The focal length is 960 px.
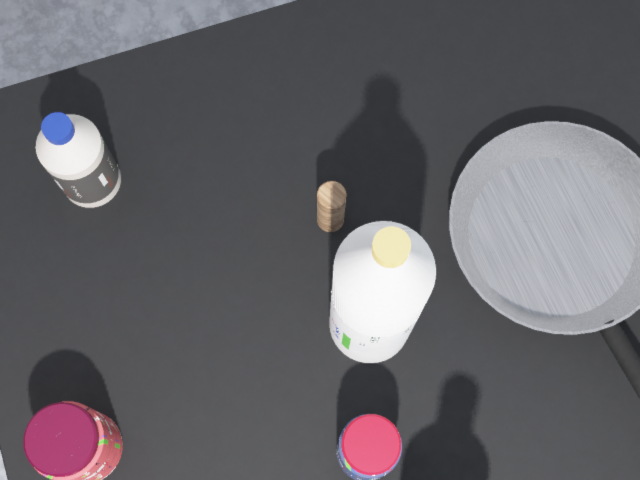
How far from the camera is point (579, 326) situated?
39.71 inches

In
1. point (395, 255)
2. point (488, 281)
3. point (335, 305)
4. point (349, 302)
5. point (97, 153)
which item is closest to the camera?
point (395, 255)

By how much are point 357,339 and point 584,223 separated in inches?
12.74

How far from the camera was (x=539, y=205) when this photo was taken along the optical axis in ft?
3.535

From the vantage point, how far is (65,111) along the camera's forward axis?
1110 millimetres

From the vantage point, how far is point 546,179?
1.086 meters

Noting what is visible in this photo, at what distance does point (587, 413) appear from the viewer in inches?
40.04

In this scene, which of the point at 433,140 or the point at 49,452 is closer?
the point at 49,452

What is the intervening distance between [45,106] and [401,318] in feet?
1.769

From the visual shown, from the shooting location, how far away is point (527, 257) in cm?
106.0

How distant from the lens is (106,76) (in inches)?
44.22

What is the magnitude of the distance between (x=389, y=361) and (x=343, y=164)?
231mm

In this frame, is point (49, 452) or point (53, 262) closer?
point (49, 452)

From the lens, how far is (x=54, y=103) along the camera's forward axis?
43.82 inches

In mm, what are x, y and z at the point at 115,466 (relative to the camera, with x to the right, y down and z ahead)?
(-212, 235, 991)

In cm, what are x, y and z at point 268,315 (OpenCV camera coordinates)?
(-5.6, 8.2, 104.5)

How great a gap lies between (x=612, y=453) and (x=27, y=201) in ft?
2.282

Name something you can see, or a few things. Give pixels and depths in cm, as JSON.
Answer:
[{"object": "bottle", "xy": [379, 289], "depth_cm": 78.0}]
